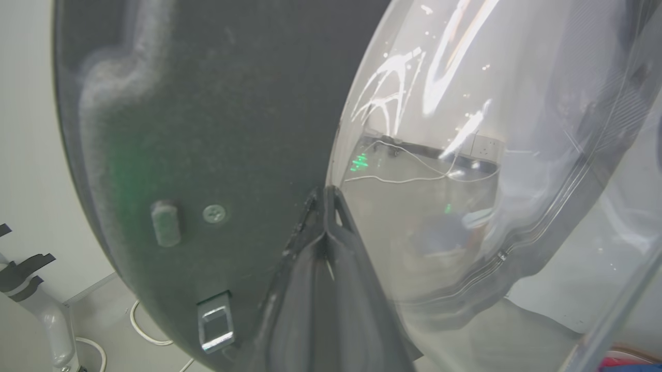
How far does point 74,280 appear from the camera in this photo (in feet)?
2.261

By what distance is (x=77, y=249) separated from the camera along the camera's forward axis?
0.677 metres

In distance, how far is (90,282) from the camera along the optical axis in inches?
28.35

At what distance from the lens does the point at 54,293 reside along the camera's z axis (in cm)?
66.0

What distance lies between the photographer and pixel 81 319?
669 mm

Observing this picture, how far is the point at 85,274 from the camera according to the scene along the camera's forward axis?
2.316 ft

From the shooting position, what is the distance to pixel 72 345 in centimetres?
57.7

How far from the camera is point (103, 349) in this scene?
0.605 meters
